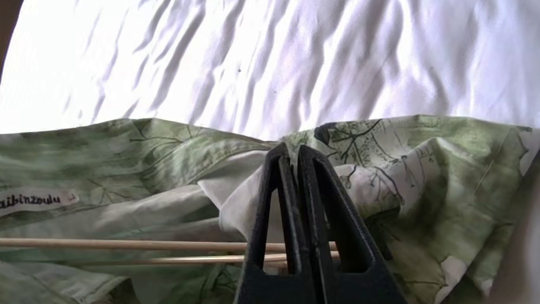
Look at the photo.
Operator: How far away does the surface at (x=428, y=78) sit from the point where this was shot?
Robot: Relative to the camera, the surface at (x=428, y=78) sits at a depth of 12.4 inches.
Operator: Looking at this photo, is the surface at (x=448, y=47) or the surface at (x=538, y=194) farther from where the picture was taken?
Robot: Comparing the surface at (x=448, y=47) with the surface at (x=538, y=194), the object at greater depth is the surface at (x=448, y=47).
Operator: Estimate the distance between the camera and the surface at (x=423, y=119).
Robot: Seen from the camera, the surface at (x=423, y=119) lies at a depth of 12.1 inches.
Operator: How much is the distance from the surface at (x=536, y=265) to the surface at (x=538, y=194)?
Robot: A string stretched from the surface at (x=536, y=265) to the surface at (x=538, y=194) would measure 1.9 inches.
Operator: How far back from the lens is the surface at (x=465, y=158)?
Robot: The surface at (x=465, y=158) appears at a camera distance of 10.6 inches.
Operator: Checking: how far is the surface at (x=511, y=32) from my camera right now?
Robot: Measured from the camera, the surface at (x=511, y=32) is 11.4 inches away.
Operator: what depth is the surface at (x=536, y=265) at
Robot: From the lens, the surface at (x=536, y=265) is about 10.3 inches away.
Operator: distance from the surface at (x=428, y=78) to the surface at (x=423, y=119)?
Robot: The real-world distance between the surface at (x=428, y=78) and the surface at (x=423, y=119) is approximately 1.4 inches.
